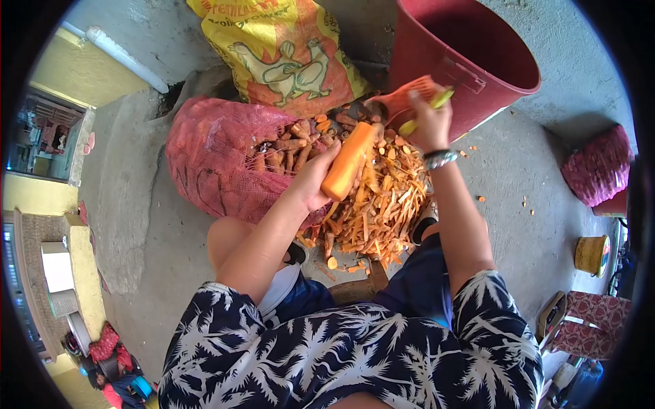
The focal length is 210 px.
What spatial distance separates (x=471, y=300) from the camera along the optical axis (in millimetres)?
205

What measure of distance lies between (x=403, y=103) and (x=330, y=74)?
0.440m

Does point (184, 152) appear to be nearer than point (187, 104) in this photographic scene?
Yes

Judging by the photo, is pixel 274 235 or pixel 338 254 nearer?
pixel 274 235

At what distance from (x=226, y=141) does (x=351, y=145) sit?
0.492 metres

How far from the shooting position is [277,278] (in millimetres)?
370

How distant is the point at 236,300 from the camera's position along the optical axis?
24.7 centimetres

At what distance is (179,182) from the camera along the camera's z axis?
2.096 ft

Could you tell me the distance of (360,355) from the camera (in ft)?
0.595

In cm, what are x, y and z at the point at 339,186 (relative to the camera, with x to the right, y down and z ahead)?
(2.2, -2.9, 29.4)

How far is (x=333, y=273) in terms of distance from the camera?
0.797 meters

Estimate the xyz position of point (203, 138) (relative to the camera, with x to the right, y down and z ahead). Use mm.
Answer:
(-411, -237, 600)

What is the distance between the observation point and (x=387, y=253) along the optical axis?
29.85 inches

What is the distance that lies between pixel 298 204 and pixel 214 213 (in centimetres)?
51.5

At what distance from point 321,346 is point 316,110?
734 mm

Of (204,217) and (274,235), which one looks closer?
(274,235)

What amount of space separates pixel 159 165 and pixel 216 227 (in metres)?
1.006

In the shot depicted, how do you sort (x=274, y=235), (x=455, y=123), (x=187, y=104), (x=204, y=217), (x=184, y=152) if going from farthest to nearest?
1. (x=204, y=217)
2. (x=187, y=104)
3. (x=184, y=152)
4. (x=455, y=123)
5. (x=274, y=235)

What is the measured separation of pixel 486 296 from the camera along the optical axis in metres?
0.187

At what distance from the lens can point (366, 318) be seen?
25.7 centimetres

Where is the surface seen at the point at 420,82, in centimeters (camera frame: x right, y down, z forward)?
(15.7, -20.5, 27.3)

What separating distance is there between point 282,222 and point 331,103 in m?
0.588

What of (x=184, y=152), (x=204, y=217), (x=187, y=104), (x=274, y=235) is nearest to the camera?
(x=274, y=235)
